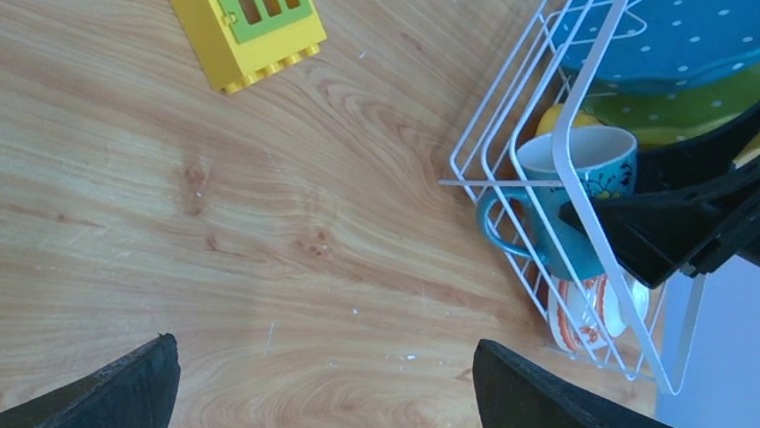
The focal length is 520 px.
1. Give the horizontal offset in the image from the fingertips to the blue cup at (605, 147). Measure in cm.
Right: 20.8 cm
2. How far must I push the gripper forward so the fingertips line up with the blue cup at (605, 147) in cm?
24.5 cm
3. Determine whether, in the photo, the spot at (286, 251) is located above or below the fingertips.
Above
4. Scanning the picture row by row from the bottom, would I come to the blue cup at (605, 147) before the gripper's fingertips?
No
